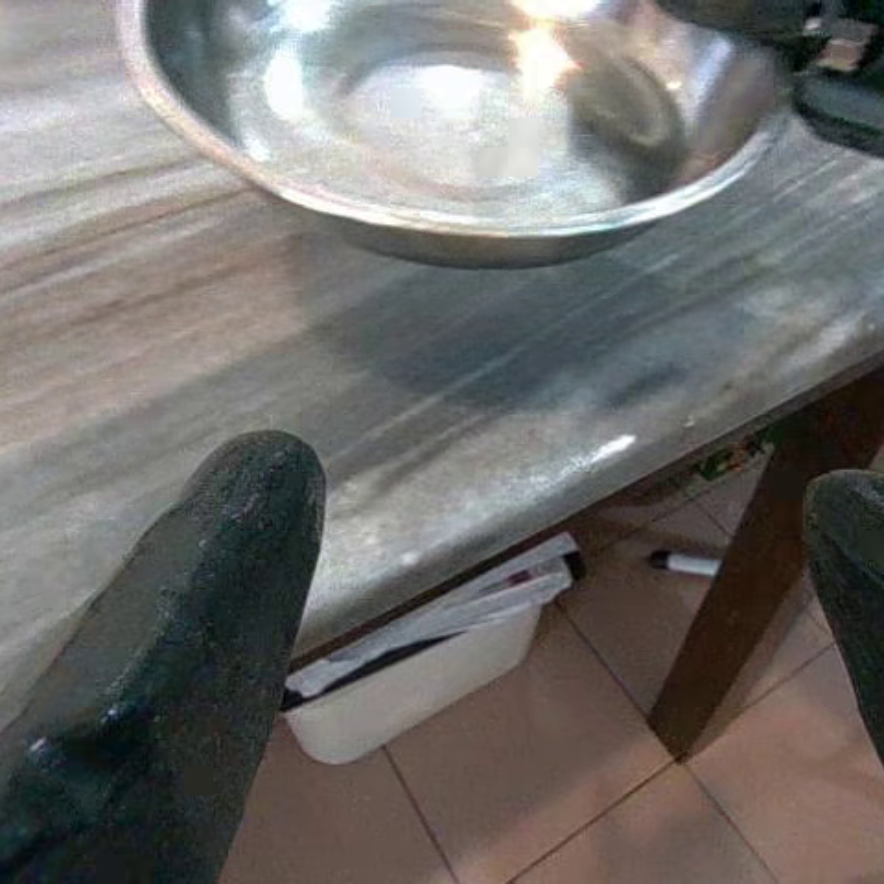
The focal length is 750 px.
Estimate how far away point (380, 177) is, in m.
0.21
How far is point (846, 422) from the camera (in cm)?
46.0
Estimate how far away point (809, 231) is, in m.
0.27
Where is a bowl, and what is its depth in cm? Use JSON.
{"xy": [472, 111], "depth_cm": 23.1}
